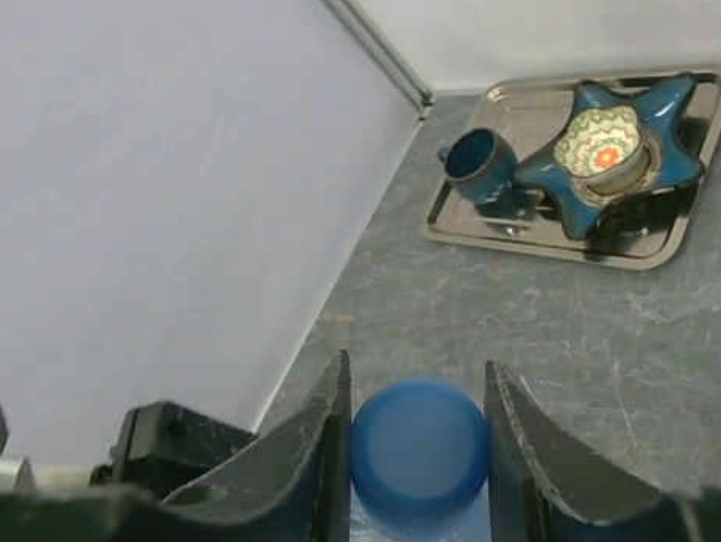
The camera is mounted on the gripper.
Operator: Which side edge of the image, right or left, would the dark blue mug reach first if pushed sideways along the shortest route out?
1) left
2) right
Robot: 2)
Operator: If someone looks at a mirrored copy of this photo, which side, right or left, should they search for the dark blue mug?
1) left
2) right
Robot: 1)
